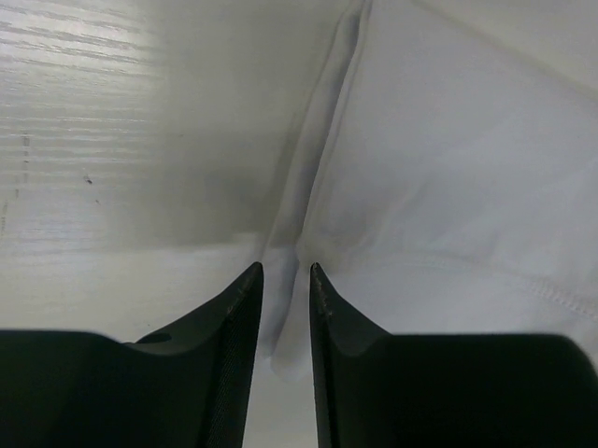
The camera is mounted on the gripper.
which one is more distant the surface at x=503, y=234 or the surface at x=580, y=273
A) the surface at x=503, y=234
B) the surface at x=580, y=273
B)
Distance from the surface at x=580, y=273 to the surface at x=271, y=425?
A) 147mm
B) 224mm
B)
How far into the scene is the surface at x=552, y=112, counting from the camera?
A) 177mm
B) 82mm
A)
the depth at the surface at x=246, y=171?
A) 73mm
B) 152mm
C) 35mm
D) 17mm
B)
